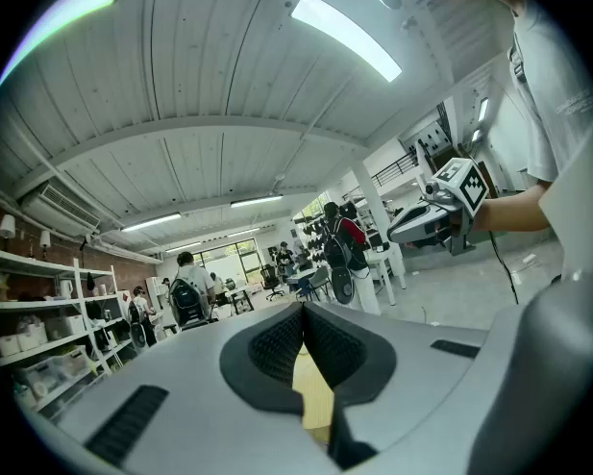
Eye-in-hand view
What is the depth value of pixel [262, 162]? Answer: about 2.36 m
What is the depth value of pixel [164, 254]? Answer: about 3.88 m
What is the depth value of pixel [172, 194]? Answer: about 2.12 m
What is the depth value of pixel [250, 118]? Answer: about 1.36 m
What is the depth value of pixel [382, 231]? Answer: about 2.79 m
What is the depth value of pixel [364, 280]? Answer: about 1.75 m
